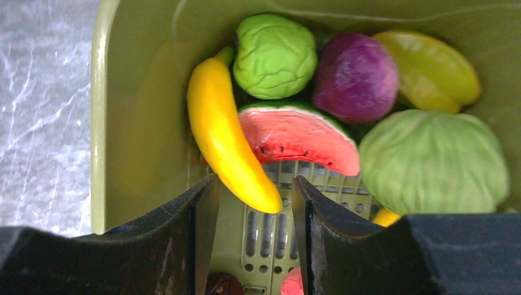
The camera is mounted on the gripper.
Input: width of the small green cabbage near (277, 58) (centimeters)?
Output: 6.1 centimeters wide.
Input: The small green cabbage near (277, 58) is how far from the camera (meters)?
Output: I'd say 0.192 meters.
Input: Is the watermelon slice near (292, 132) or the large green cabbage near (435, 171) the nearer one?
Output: The large green cabbage, it seems.
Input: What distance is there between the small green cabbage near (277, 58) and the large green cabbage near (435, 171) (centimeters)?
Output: About 13.0 centimeters, straight-line.
